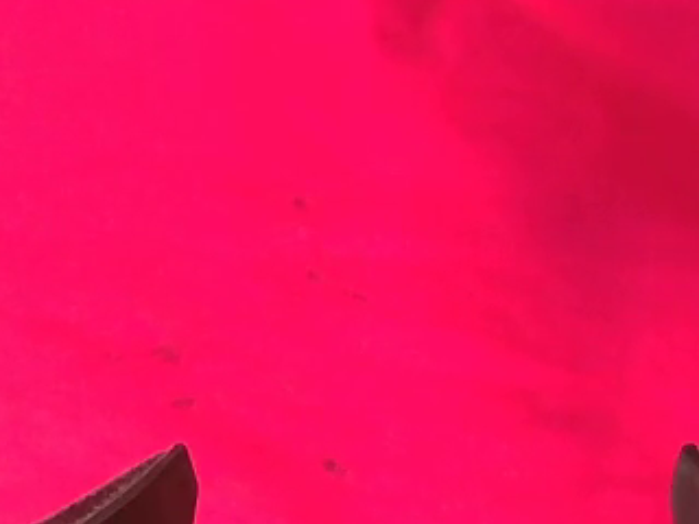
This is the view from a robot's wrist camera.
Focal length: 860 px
(1) If you measured straight from the spot at pixel (136, 20) to the spot at pixel (354, 162) with a ruler, what would you get?
Solution: Somewhere around 6.5 cm.
(2) Which is at a greater distance from the camera, the spot at pixel (14, 153) or the spot at pixel (503, 481)?
Solution: The spot at pixel (14, 153) is deeper.
(3) For the spot at pixel (136, 20) and the spot at pixel (553, 225), whose distance to the camera is larger?
Solution: The more distant is the spot at pixel (136, 20).
(4) the depth at the spot at pixel (354, 162)?
Solution: It's 19.5 cm away.
(5) Does the gap between the lens and the spot at pixel (258, 193) exceed 9 cm?
Solution: yes
(6) How far back from the lens is the spot at pixel (328, 22)?
Solution: Estimated at 19.3 cm.
